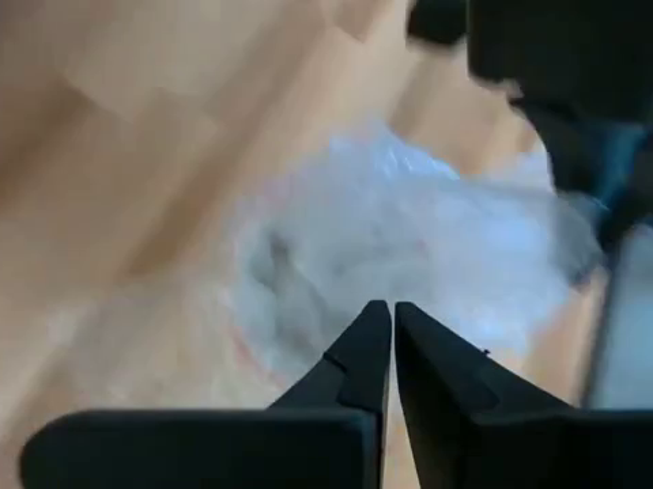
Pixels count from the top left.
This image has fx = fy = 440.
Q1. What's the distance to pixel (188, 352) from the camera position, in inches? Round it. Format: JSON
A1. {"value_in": 10}

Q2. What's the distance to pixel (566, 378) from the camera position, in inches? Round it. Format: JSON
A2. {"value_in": 13}

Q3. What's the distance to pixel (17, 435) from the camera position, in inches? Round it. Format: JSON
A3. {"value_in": 8}

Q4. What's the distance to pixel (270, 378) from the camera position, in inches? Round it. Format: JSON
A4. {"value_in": 10}

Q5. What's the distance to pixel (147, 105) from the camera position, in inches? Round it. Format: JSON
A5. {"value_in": 11}

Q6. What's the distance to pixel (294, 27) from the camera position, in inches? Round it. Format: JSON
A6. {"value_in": 12}

